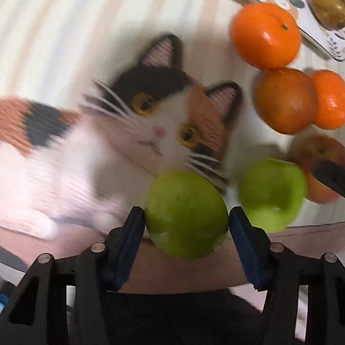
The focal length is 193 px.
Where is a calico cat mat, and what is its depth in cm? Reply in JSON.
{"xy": [84, 146], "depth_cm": 12.7}
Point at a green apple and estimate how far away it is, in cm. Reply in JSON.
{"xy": [186, 214], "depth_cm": 9.8}
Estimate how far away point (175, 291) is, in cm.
16.6
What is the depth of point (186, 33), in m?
0.138
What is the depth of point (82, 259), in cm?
6.3
